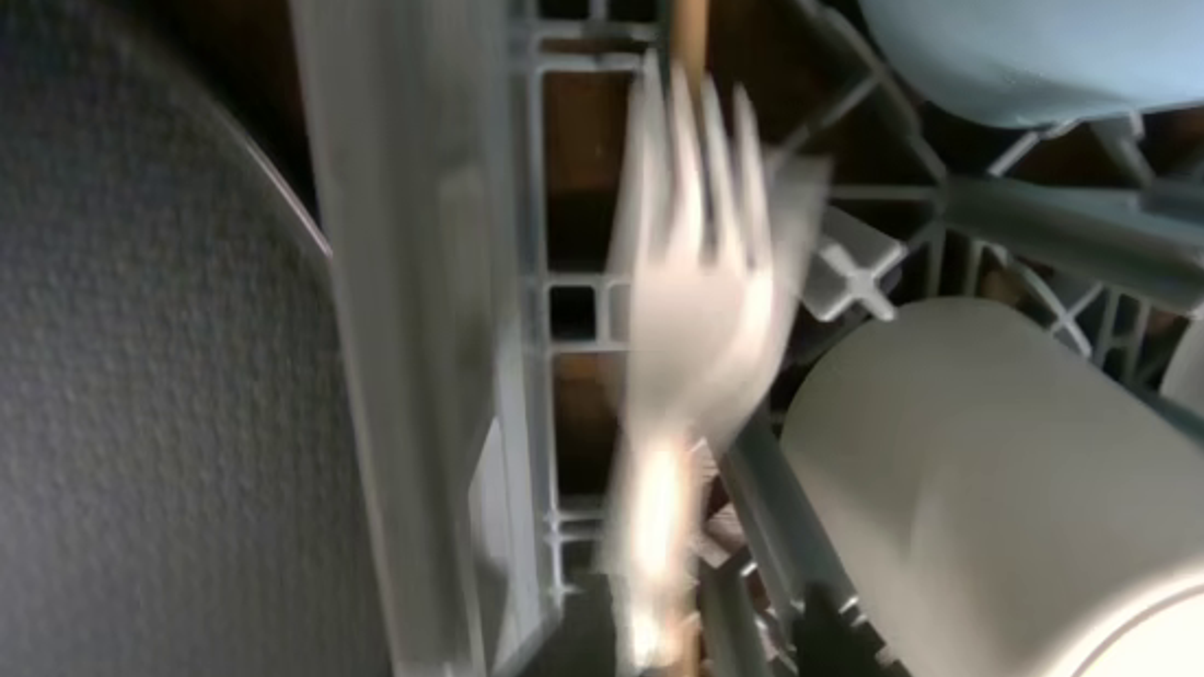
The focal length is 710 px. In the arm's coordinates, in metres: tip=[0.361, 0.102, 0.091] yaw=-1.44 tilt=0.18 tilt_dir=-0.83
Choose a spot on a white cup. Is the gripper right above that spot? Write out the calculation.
White cup: pixel (1106, 607)
Going straight down, the gripper lands at: (642, 377)
Gap right in the picture ≈ 0.052 m
Gap up in the picture ≈ 0.003 m
Picture right, in the arm's axes = (cos(yaw), sin(yaw)) = (cos(-1.44), sin(-1.44)) = (0.130, -0.991)
Picture up, in the arm's axes = (-sin(yaw), cos(yaw)) = (0.991, 0.130)
Move = gap right × picture right + gap up × picture up = 0.052 × (0.130, -0.991) + 0.003 × (0.991, 0.130) = (0.010, -0.051) m
Goal = tip + move = (0.361, 0.102) + (0.010, -0.051) = (0.371, 0.051) m
Distance to move = √(0.010² + (-0.051)²) = 0.052 m
Lined up (within 0.02 m)? 0.052 ≥ 0.02, so no
